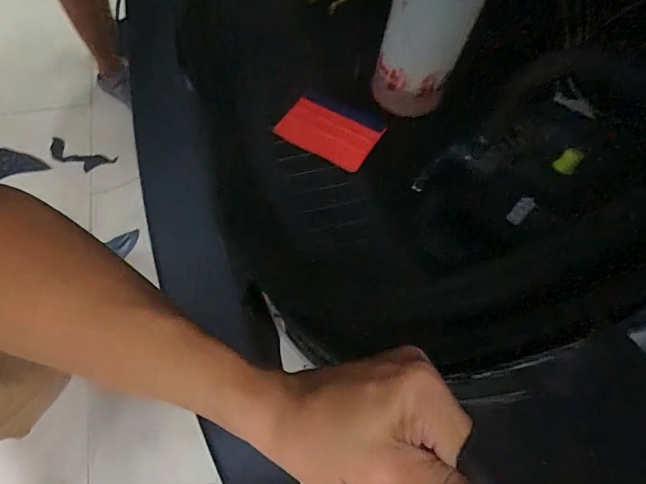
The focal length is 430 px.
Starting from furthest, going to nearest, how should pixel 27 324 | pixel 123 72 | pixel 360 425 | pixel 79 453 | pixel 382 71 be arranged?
pixel 123 72 > pixel 79 453 > pixel 382 71 > pixel 27 324 > pixel 360 425

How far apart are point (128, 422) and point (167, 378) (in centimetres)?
93.9

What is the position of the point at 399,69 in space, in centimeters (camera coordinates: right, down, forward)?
(8.0, -18.2, 45.7)

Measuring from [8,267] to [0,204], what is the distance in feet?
0.136

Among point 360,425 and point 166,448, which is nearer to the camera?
point 360,425

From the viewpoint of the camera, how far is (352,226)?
49.3 cm

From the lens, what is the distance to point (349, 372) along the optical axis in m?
0.202

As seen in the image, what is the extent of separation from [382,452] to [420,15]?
0.377 m

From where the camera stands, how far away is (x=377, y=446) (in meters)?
0.183

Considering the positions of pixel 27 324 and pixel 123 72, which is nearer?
pixel 27 324

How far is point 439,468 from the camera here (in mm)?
190

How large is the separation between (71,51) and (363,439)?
5.350 feet

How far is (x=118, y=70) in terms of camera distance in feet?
4.557

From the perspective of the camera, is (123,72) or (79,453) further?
(123,72)

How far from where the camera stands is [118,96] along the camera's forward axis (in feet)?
4.728

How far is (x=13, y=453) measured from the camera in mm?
899

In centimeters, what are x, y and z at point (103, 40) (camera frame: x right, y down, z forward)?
(-71.0, -65.3, 133.5)

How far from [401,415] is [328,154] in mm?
309

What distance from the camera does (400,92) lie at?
48.4 cm

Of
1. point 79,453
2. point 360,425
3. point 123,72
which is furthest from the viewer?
point 123,72

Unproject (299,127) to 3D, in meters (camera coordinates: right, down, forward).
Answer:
(-0.025, -0.120, 0.445)

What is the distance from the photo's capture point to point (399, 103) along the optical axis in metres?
0.499
